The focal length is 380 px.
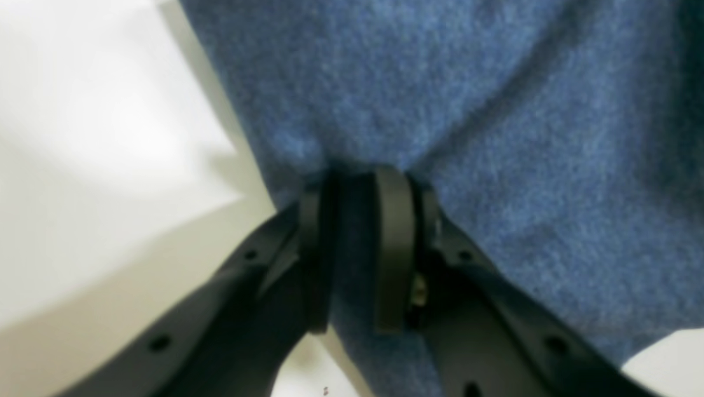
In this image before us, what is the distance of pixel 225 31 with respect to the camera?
0.103m

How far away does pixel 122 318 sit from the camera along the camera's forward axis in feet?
0.384

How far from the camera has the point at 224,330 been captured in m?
0.065

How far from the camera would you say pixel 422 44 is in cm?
10.9

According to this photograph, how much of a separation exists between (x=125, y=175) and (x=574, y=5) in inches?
5.64

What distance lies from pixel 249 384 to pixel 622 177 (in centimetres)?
13.5

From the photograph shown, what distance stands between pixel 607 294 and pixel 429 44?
3.98 inches

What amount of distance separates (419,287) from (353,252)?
0.023 m

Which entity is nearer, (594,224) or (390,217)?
(390,217)

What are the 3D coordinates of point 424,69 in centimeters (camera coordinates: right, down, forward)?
(2.1, -3.7, 11.0)

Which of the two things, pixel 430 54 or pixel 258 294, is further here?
pixel 430 54

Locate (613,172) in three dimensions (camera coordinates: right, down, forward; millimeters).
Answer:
(91, -9, 129)

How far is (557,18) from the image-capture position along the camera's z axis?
11.5 cm

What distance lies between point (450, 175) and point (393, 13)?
4.8 cm

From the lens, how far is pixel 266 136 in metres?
0.105

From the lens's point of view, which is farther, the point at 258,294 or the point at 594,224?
the point at 594,224

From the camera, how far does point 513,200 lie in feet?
0.392

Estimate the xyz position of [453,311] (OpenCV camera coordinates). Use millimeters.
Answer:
(22, 25, 82)

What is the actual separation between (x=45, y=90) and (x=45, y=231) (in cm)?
4.0

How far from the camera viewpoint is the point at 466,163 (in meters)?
0.115

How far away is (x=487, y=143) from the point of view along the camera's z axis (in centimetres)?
11.5
